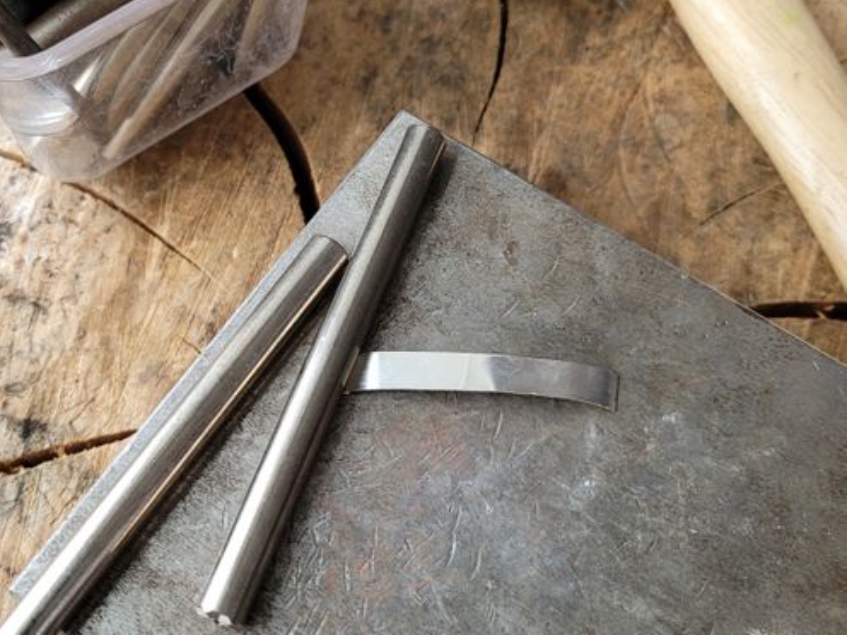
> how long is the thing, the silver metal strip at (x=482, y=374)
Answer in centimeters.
5.2 cm
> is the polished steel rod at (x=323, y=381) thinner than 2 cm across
yes
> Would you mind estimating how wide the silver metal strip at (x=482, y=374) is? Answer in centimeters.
0.7 cm
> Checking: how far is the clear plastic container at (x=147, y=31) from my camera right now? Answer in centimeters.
37.4 cm
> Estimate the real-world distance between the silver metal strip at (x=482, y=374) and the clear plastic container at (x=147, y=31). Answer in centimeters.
9.9 cm
